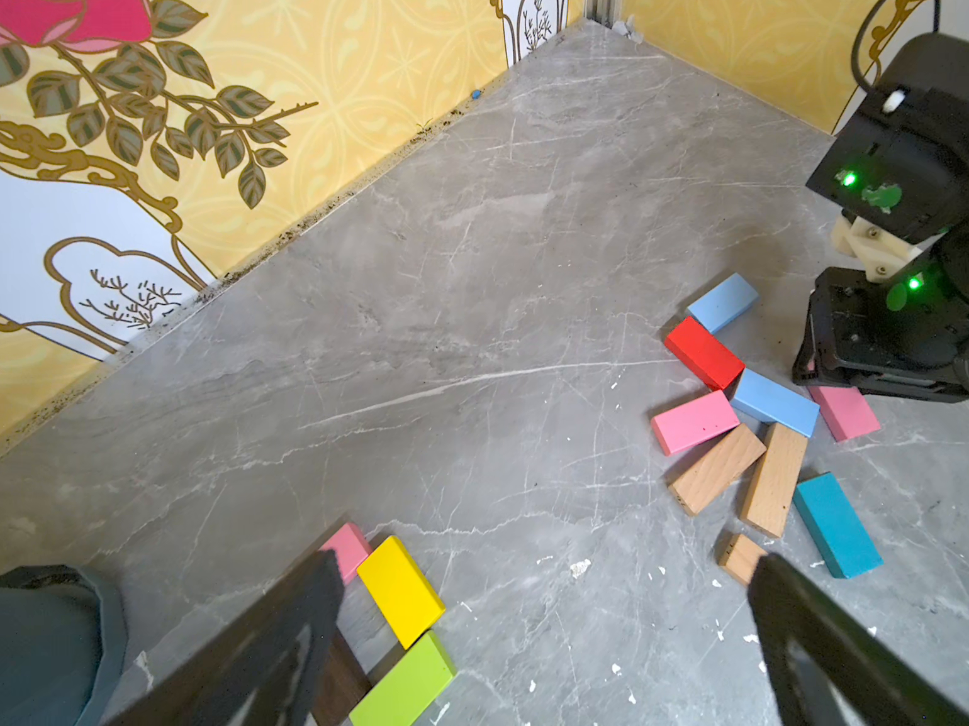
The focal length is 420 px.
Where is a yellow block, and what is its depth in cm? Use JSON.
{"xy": [397, 588], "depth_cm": 28.5}
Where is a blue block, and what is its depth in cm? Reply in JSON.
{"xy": [774, 403], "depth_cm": 32.8}
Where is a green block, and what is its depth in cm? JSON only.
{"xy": [407, 684], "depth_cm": 26.3}
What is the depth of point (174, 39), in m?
0.318
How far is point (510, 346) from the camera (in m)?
0.374
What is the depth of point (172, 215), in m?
0.379
